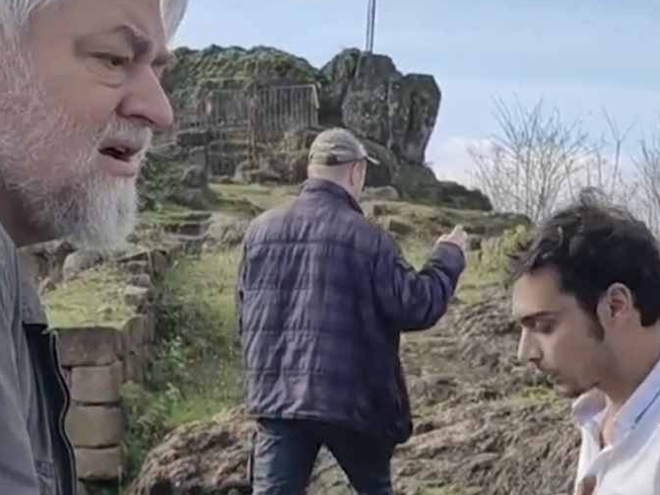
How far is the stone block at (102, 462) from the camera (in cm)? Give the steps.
Opposite edges: (76, 464), (124, 464)
Actual span ≈ 29.4 cm
Apparent span = 124 - 76 = 48 px
Focal length ≈ 1470 px
Depth = focal length * actual span / apparent span = 1470 * 29.4 / 48 = 900.4 cm
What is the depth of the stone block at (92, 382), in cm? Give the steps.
Opposite edges: (69, 381), (123, 381)
Actual span ≈ 33.3 cm
Apparent span = 123 - 69 = 54 px
Depth = focal length * actual span / apparent span = 1470 * 33.3 / 54 = 906.5 cm
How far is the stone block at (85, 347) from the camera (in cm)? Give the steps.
Opposite edges: (57, 347), (123, 345)
Actual span ≈ 40.8 cm
Apparent span = sqrt((123 - 57)^2 + (347 - 345)^2) = 66 px
Depth = focal length * actual span / apparent span = 1470 * 40.8 / 66 = 908.7 cm
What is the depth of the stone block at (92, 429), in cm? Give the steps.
Opposite edges: (66, 426), (125, 426)
Actual span ≈ 36.5 cm
Apparent span = 125 - 66 = 59 px
Depth = focal length * actual span / apparent span = 1470 * 36.5 / 59 = 909.4 cm
